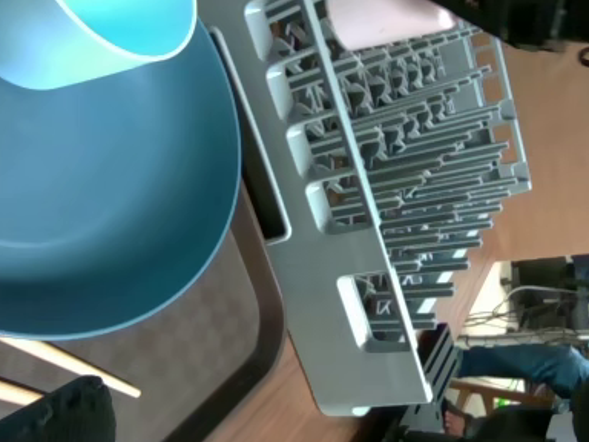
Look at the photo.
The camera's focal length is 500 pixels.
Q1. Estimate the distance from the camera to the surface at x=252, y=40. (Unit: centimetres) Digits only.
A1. 31.6

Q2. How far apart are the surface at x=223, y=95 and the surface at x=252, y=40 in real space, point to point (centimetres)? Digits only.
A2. 4.7

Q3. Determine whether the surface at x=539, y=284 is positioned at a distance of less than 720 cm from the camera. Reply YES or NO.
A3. YES

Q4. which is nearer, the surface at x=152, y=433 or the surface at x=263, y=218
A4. surface at x=152, y=433

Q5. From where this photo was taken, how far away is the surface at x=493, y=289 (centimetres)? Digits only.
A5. 314.5

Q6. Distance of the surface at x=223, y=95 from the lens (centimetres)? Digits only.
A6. 29.7

